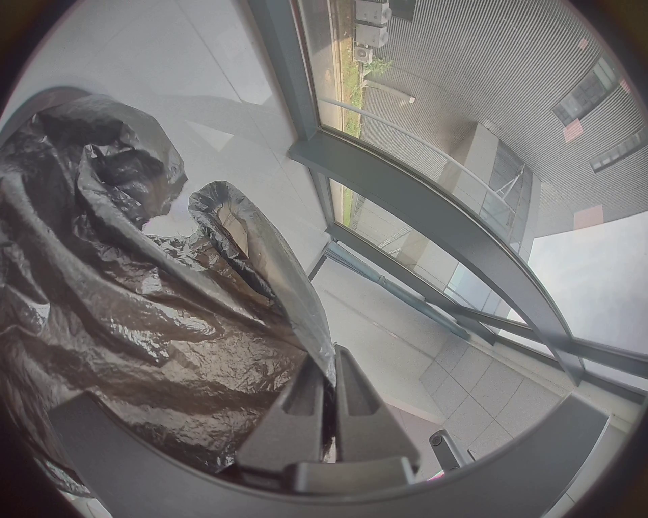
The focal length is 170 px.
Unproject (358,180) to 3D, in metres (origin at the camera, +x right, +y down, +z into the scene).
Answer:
(0.127, -0.286, 0.600)

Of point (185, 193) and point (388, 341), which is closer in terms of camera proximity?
point (185, 193)

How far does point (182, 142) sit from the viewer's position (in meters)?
0.28

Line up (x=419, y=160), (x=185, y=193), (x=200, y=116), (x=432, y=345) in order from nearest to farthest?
(x=200, y=116), (x=185, y=193), (x=419, y=160), (x=432, y=345)

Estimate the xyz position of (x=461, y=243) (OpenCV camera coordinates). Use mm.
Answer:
(512, -59, 548)

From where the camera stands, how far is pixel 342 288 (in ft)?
9.90

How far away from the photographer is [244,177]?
53.6 cm

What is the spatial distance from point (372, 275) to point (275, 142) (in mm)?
2452

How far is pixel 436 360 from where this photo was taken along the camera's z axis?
2.80 metres

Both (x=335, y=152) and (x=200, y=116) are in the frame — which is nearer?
(x=200, y=116)

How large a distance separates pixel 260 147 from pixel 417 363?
3918 millimetres

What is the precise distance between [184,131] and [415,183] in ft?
2.36

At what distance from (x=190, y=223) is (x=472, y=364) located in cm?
375.7

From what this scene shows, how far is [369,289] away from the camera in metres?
2.96

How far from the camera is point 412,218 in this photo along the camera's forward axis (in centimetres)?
57.6

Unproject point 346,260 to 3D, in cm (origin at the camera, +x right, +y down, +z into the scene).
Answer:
(34.9, 2.7, 275.0)

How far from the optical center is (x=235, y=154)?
43.9 centimetres

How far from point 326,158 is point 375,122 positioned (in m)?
0.22

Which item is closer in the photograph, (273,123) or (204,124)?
(204,124)

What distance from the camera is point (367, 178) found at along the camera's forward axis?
0.60 meters

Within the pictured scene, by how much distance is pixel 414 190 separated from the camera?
0.58m

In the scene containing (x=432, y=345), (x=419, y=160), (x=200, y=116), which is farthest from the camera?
(x=432, y=345)

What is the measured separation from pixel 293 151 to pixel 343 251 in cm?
217.4
